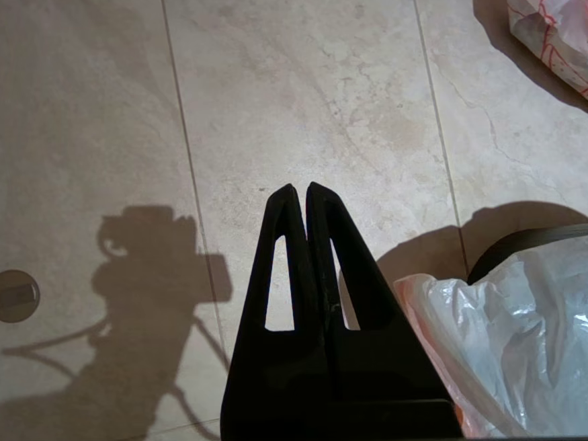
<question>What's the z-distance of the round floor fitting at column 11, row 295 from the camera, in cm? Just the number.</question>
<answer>47.3</answer>
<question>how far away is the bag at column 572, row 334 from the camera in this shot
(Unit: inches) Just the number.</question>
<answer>10.5</answer>
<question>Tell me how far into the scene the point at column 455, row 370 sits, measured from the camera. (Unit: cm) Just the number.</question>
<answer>30.4</answer>
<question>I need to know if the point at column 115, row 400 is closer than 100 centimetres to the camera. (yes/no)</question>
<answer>Yes.</answer>
